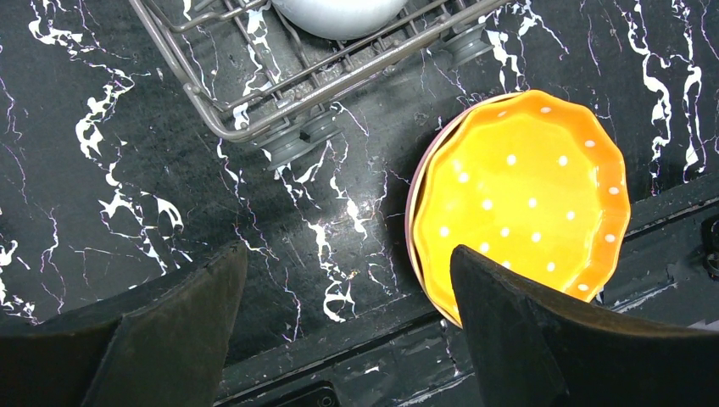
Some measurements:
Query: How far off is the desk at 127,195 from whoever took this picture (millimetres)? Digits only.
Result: 268
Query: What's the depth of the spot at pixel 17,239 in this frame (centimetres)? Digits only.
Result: 25.9
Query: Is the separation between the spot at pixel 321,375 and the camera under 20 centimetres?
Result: No.
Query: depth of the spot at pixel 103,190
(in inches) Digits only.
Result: 10.4
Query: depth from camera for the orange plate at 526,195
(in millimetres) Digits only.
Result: 297
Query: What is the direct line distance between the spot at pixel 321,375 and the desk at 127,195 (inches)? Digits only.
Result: 8.5
